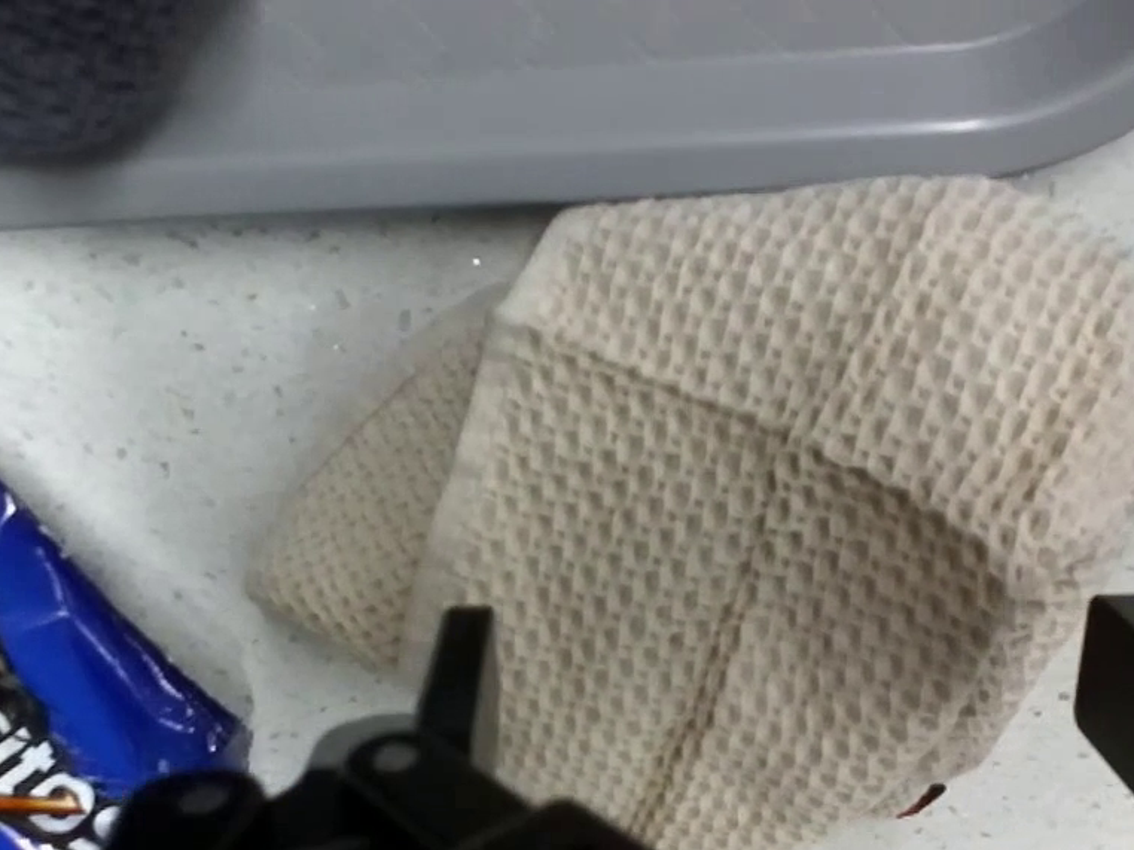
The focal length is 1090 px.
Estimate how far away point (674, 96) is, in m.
0.199
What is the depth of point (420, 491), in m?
0.220
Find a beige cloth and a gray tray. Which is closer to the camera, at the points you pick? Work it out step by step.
Beige cloth: pixel (770, 465), depth ≈ 18.2 cm
Gray tray: pixel (359, 100), depth ≈ 20.7 cm
Depths: 18.2 < 20.7
Closer: beige cloth
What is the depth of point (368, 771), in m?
0.109
